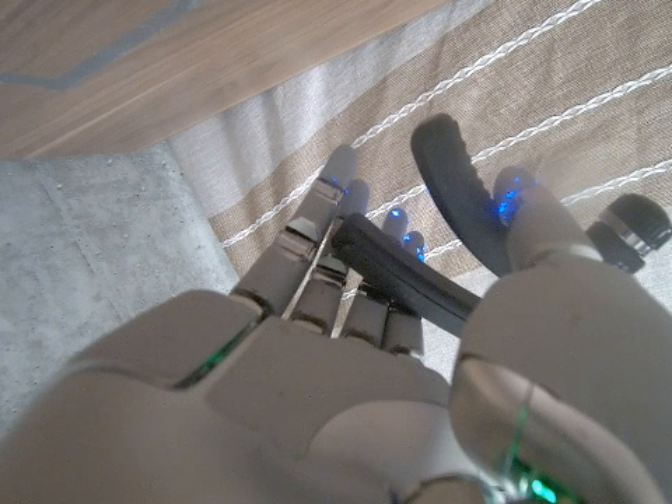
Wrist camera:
Range to the spot at pixel (72, 123)?
A: 16.9 inches B: 36.0 inches
-> A: 16.9 inches
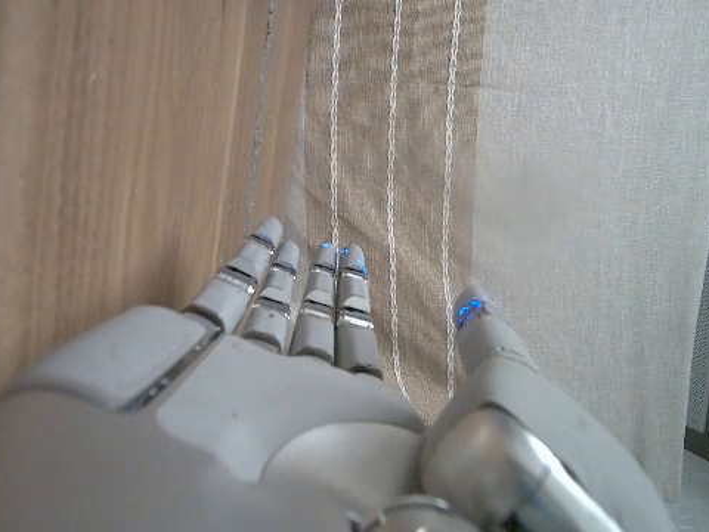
Range to the spot at pixel (528, 166)?
A: 25.1 inches B: 51.8 inches
-> A: 25.1 inches
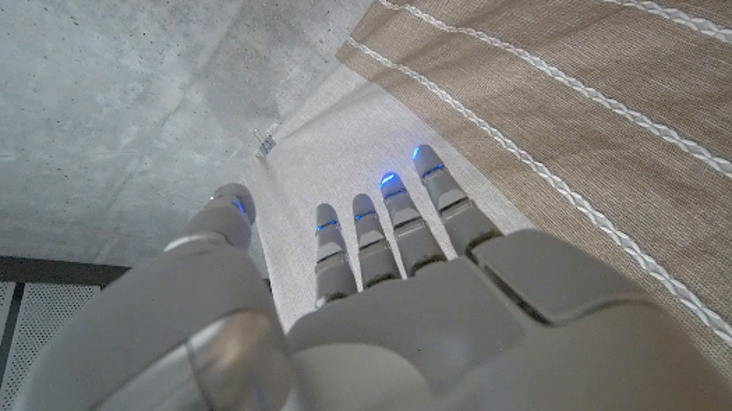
Range to the spot at pixel (697, 199)?
A: 3.0 inches B: 6.0 inches C: 12.0 inches D: 23.9 inches
-> C: 12.0 inches
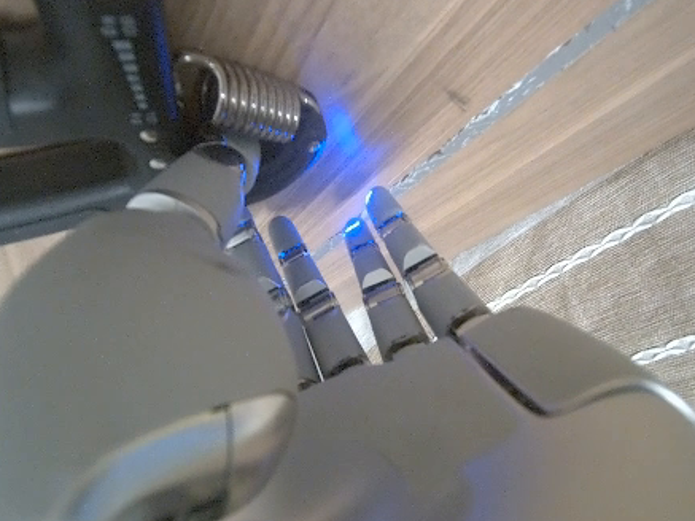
Range to the spot at pixel (535, 210)?
A: 5.7 inches B: 17.6 inches C: 10.0 inches
-> C: 10.0 inches
